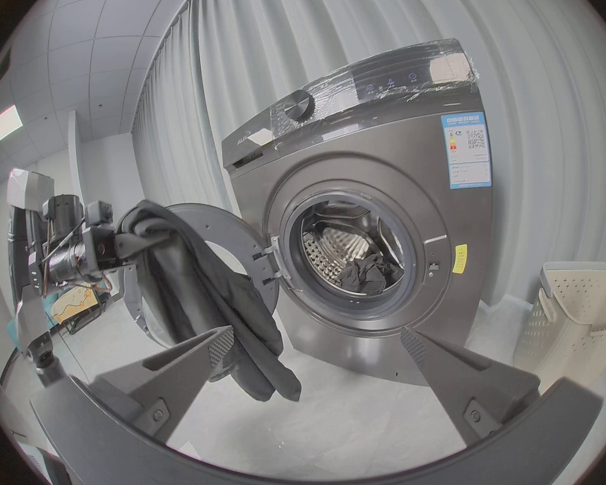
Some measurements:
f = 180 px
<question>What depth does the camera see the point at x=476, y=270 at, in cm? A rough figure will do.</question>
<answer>23 cm</answer>
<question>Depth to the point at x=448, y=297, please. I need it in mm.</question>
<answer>274 mm</answer>
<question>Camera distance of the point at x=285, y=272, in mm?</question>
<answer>516 mm</answer>
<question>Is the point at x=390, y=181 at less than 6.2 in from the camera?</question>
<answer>No</answer>
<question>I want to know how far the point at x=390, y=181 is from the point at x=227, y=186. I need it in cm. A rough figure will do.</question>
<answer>116 cm</answer>
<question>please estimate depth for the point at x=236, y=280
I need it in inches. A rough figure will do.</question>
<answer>9 in</answer>
